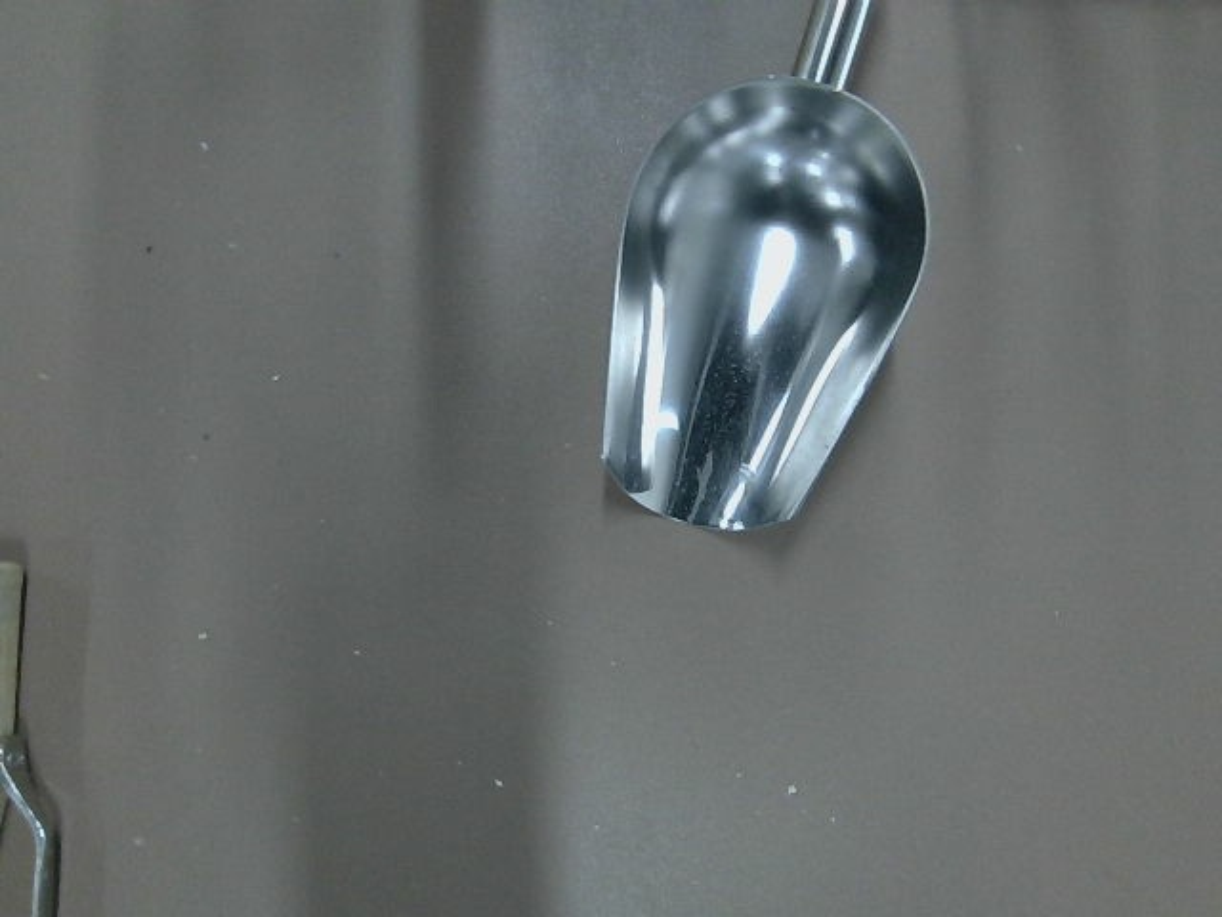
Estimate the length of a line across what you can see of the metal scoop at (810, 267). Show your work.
True size: about 9.6 cm
Edges: (621, 241), (916, 283)
Size in the image = sqrt((916 - 621)^2 + (283 - 241)^2) = 298 px
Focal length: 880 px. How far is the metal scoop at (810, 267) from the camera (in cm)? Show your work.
Depth = focal length * true size / size in the image = 880 * 9.6 / 298 = 28.3 cm
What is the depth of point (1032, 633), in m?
0.314
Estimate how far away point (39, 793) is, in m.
0.314
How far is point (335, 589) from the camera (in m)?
0.318
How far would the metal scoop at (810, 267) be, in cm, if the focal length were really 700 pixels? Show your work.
Depth = focal length * true size / size in the image = 700 * 9.6 / 298 = 22.6 cm
